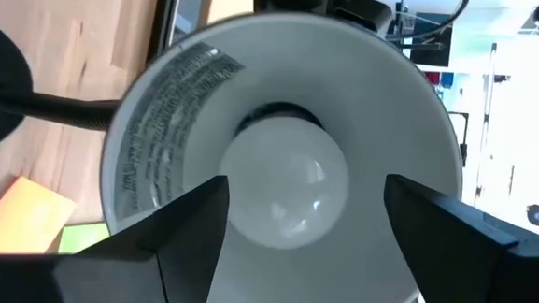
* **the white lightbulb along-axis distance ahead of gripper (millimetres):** 46
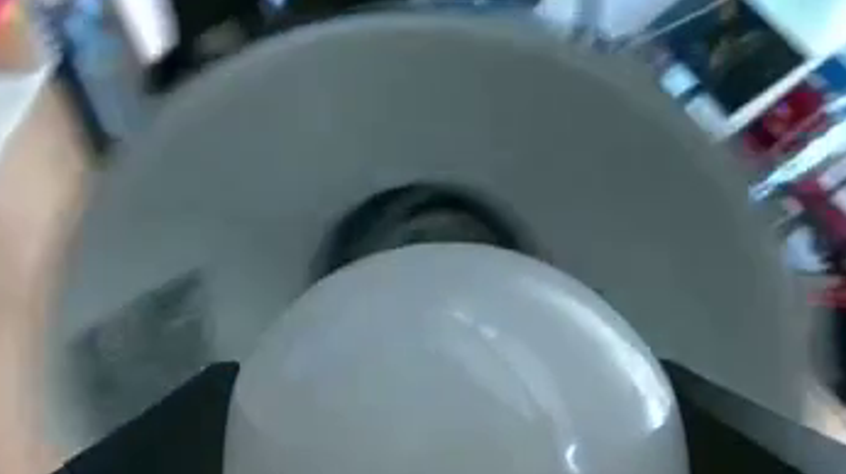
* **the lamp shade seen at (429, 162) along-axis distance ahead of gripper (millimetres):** 62
